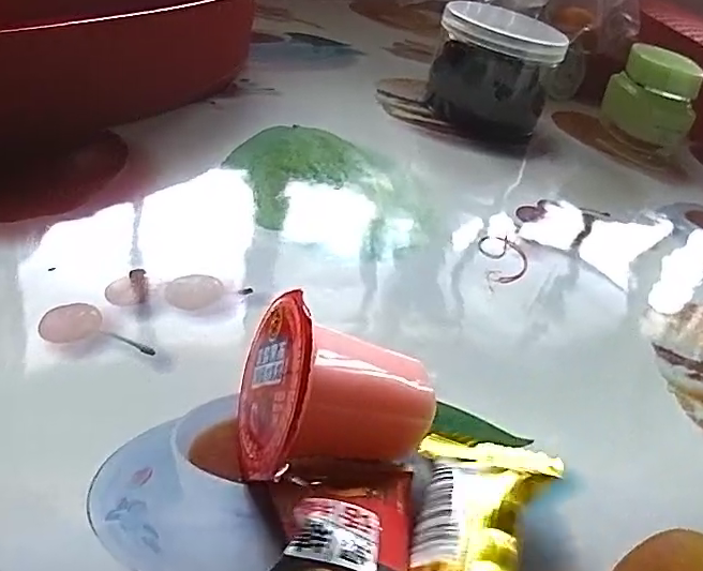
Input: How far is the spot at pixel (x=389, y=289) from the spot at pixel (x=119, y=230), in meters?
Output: 0.102
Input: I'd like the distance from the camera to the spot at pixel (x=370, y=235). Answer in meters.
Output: 0.253
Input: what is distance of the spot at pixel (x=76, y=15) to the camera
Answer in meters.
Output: 0.415
